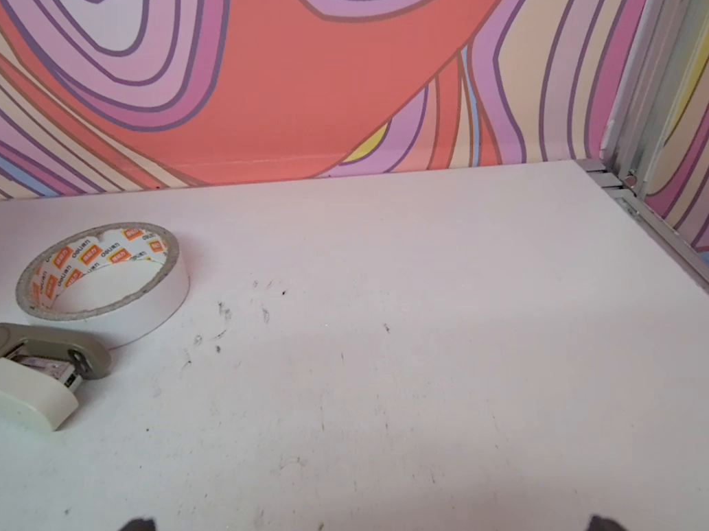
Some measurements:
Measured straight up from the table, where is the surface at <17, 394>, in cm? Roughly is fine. Its height is 2 centimetres.
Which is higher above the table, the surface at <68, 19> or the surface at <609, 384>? The surface at <68, 19> is higher.
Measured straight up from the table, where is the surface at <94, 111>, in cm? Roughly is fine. Its height is 5 centimetres.
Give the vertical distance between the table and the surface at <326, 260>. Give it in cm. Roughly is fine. It's 0 centimetres up.
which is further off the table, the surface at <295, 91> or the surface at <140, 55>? It's the surface at <140, 55>.
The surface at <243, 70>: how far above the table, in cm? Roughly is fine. It's 8 centimetres up.
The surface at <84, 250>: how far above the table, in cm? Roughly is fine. It's 2 centimetres up.
